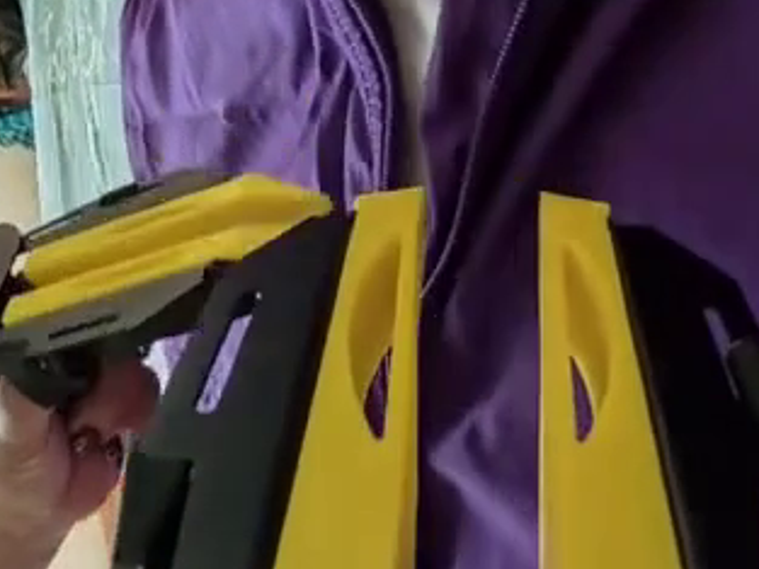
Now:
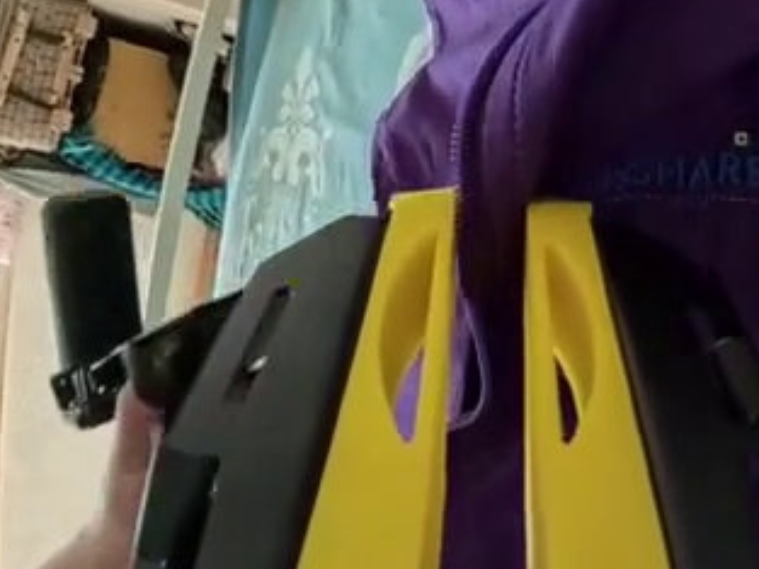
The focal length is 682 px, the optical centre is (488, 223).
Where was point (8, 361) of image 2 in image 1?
out of view
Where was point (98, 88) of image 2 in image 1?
out of view
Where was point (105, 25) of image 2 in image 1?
out of view
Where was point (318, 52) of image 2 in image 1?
out of view
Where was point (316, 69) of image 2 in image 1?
out of view
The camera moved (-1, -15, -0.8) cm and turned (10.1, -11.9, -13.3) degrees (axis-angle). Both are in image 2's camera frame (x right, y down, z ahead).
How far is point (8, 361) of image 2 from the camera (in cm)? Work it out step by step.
Same point in image 1: out of view, so can't triangulate
Depth ~ 201.6 cm
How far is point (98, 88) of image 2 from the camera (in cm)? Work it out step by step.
Same point in image 1: out of view, so can't triangulate
Depth ~ 167.2 cm
